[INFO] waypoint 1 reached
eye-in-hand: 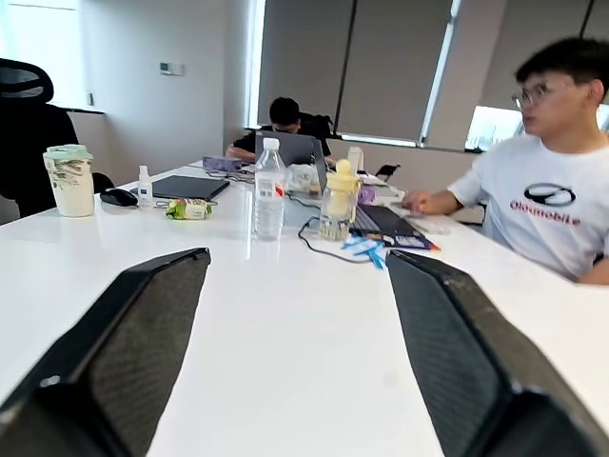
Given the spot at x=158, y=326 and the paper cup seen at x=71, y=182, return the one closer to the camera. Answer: The spot at x=158, y=326
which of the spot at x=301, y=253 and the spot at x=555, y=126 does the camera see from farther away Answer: The spot at x=555, y=126
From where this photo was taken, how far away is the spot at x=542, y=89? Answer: 75.0 cm
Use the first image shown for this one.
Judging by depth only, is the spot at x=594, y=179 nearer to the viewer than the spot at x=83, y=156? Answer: No
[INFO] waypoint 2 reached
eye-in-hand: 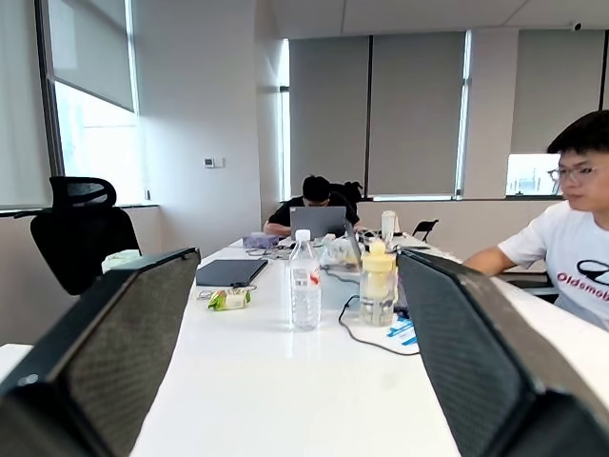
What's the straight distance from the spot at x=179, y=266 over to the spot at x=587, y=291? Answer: 106.0 cm
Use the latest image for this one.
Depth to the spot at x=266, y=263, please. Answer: 127.8 cm
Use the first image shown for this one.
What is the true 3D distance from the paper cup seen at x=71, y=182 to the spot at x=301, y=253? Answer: 54.1 cm
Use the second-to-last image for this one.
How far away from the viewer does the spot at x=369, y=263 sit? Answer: 62.0 cm
